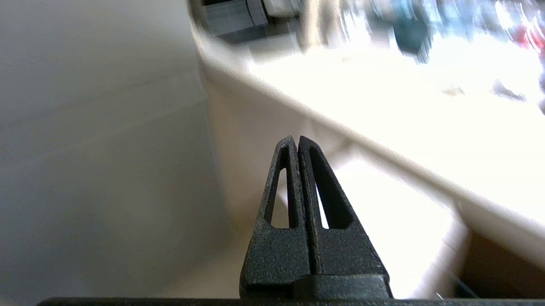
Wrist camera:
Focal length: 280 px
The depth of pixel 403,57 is 61.3 centimeters.
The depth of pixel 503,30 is 50.2 centimeters.
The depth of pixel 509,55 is 50.7 centimeters.
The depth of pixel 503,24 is 50.0 centimeters.
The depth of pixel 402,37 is 61.0 centimeters.
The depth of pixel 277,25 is 78.9 centimeters.
